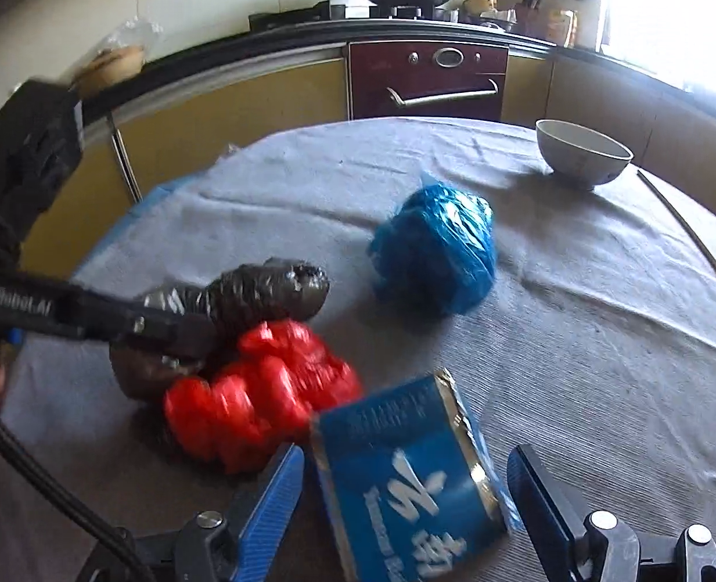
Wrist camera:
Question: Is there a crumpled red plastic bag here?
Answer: Yes, there is.

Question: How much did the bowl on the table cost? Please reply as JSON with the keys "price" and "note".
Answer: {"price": null, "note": "The photo can't show what the bowl cost."}

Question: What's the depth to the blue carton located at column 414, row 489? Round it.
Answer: 10 cm.

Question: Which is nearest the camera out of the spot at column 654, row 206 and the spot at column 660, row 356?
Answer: The spot at column 660, row 356.

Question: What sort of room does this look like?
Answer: A kitchen

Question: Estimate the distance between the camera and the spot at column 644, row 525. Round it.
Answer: 10 cm.

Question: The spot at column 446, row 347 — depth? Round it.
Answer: 19 cm.

